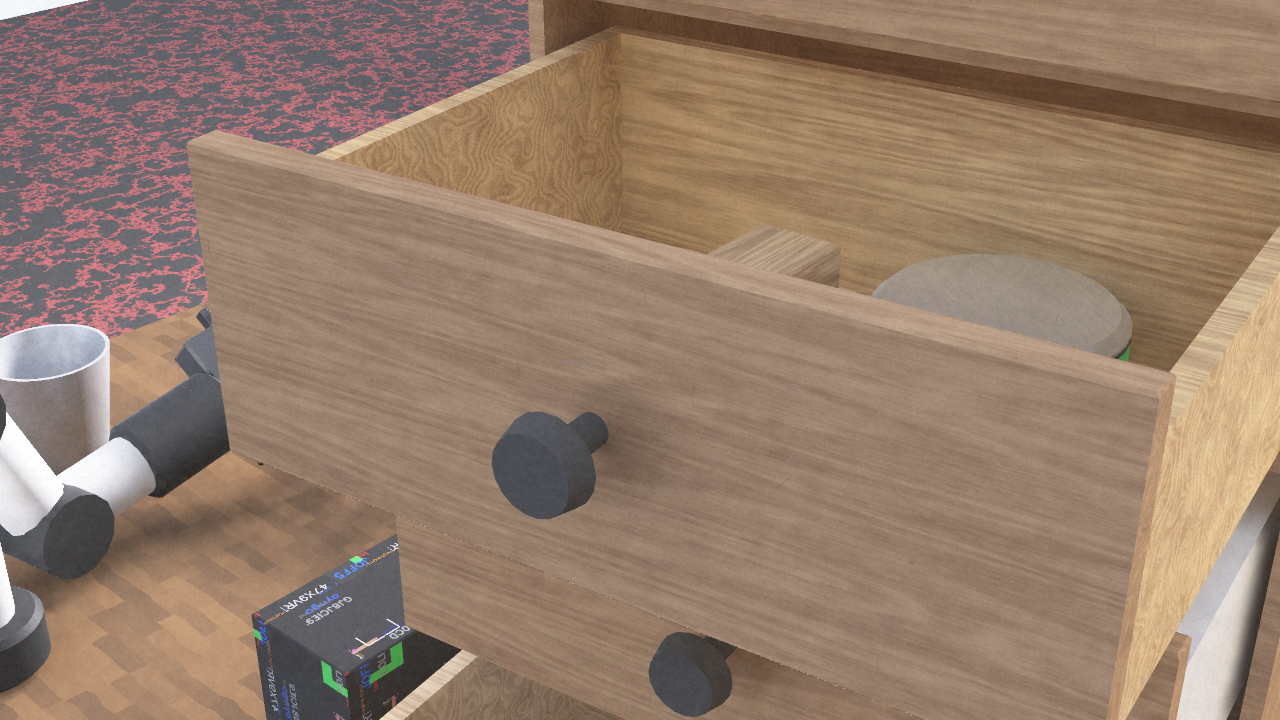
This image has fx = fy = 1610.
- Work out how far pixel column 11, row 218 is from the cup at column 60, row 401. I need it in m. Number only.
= 2.929
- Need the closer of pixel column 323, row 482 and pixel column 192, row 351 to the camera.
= pixel column 323, row 482
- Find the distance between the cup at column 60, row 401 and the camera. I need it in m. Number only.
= 1.142
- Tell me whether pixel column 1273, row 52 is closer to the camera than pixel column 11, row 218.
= Yes.
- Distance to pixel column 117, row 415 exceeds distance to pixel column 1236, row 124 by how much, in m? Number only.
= 0.567
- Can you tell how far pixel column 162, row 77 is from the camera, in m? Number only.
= 4.790
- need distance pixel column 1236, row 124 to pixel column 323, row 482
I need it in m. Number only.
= 0.426
